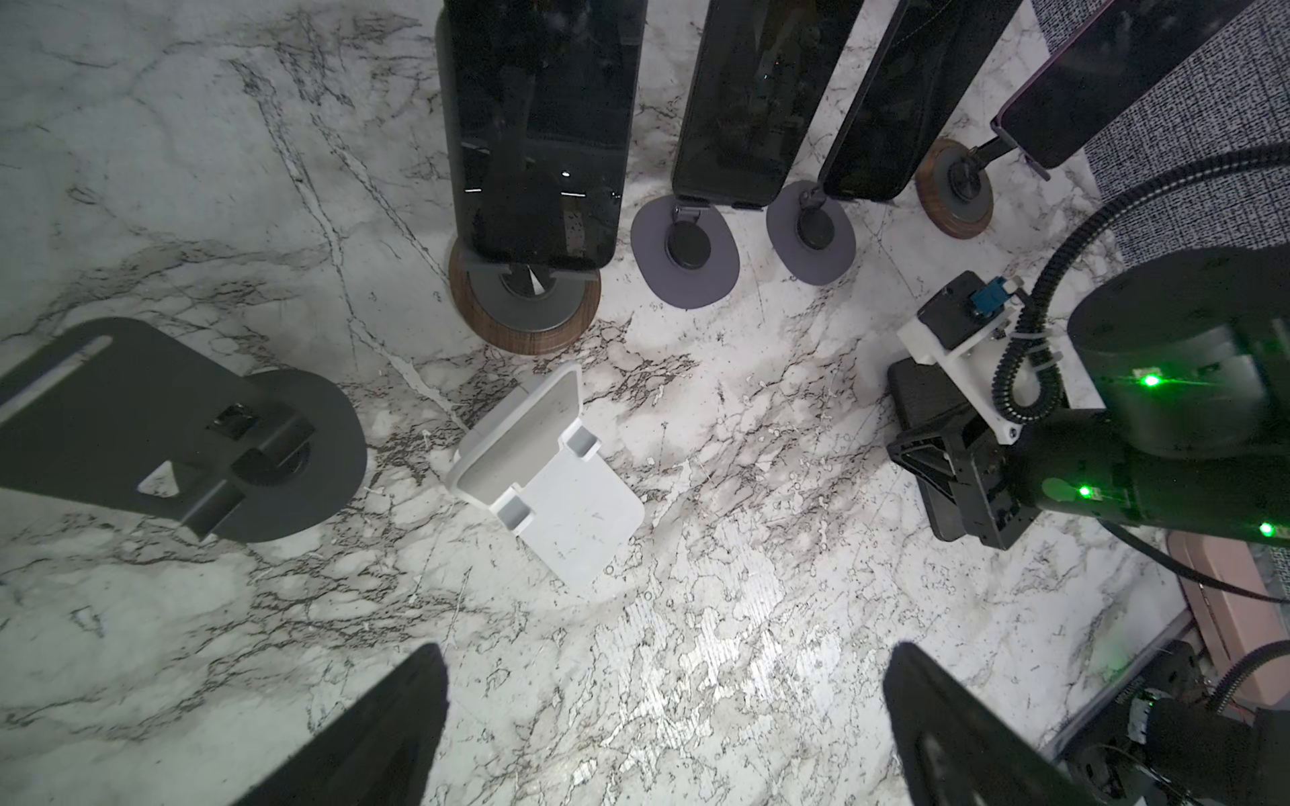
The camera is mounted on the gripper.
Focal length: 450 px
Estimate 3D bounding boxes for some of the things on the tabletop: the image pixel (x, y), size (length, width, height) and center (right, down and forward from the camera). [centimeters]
white phone stand: [601, 493], [9.8, 6.4, 12.3], [-3.7, 4.4, 22.7] cm

